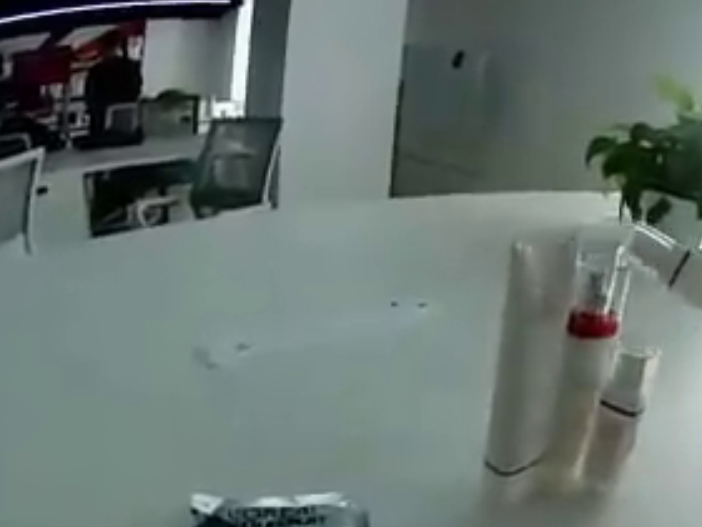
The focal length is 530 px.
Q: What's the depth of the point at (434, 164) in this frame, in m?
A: Around 3.534 m.
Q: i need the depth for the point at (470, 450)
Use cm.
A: Around 37.5 cm.
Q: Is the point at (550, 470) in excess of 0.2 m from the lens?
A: Yes.
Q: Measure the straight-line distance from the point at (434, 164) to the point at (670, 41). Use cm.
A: Around 176.3 cm.
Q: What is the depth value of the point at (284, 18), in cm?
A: Around 265.9 cm.
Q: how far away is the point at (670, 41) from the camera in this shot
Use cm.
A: Around 213.0 cm.
